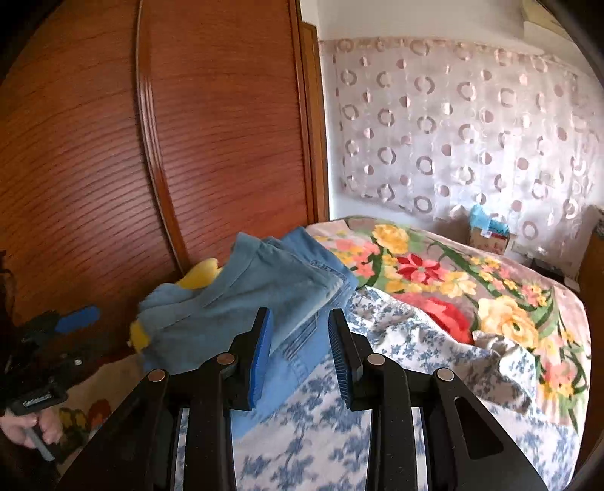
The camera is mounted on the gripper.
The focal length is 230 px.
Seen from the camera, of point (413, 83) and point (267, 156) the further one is point (413, 83).
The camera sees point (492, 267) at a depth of 75.5 centimetres.
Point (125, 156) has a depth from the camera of 55.8 centimetres.
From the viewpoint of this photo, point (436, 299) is 68.6 centimetres away.
